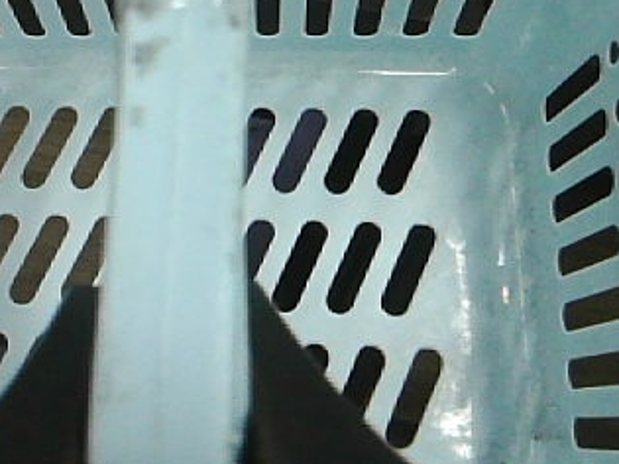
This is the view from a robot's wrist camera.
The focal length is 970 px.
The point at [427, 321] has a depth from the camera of 332 mm.
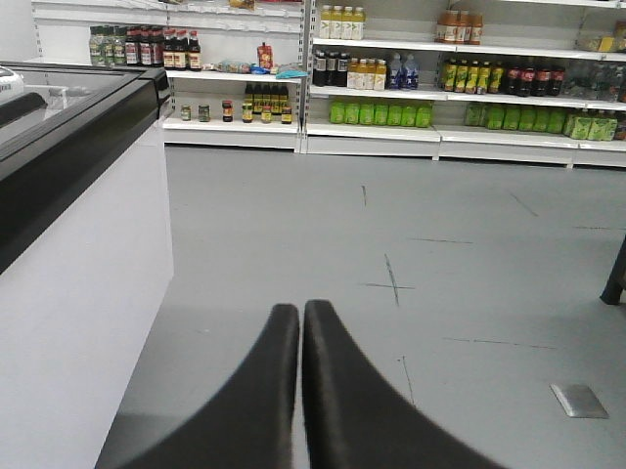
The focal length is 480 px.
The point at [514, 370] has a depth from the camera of 1458 mm.
